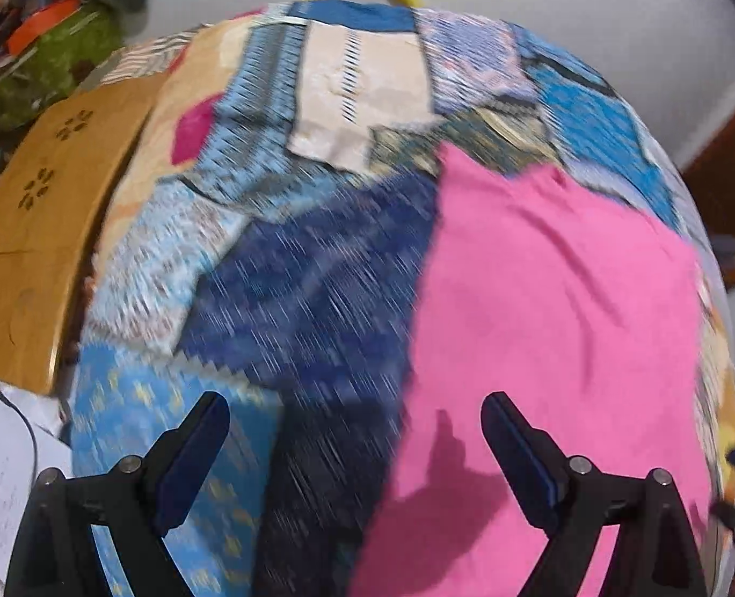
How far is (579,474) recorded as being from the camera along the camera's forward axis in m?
0.062

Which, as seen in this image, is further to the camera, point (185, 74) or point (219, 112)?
point (185, 74)

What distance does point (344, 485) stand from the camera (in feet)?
0.486

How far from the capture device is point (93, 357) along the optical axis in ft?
0.544

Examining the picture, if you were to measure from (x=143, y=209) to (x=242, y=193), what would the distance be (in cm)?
9.2

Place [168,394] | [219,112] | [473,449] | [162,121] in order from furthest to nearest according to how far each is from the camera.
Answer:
[162,121] → [219,112] → [168,394] → [473,449]

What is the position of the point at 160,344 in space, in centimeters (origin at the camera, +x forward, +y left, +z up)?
(17.6, 12.9, -2.8)

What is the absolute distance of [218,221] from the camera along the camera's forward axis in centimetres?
22.6

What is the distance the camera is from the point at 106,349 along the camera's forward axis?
16.4 cm

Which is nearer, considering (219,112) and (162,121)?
(219,112)

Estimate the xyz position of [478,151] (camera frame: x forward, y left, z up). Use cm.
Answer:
(29.2, -11.0, 14.5)

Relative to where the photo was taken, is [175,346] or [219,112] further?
[219,112]

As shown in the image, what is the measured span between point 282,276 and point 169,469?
16.1 cm

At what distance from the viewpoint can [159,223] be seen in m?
0.207

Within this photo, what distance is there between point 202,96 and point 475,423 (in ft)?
1.363

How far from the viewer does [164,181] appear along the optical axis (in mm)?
242

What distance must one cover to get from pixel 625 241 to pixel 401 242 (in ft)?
0.645

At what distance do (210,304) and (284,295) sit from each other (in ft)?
0.165

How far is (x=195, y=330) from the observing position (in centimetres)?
18.9

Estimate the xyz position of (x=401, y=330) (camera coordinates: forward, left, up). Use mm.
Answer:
(182, -19, -18)

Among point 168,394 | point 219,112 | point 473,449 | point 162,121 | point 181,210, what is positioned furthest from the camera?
point 162,121

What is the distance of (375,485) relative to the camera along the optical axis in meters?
0.145

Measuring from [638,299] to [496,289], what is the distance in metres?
0.128
